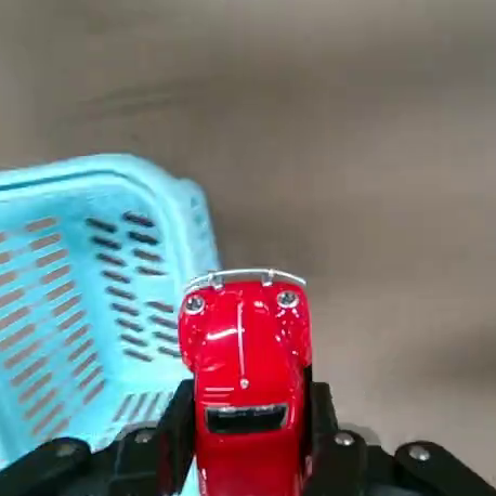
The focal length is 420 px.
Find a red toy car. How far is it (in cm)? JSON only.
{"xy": [245, 325], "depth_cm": 13.5}
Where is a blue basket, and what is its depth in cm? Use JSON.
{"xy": [64, 260], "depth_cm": 47.9}
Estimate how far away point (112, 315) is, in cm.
52.9
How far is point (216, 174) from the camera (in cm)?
46.4
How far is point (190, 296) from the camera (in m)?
0.14
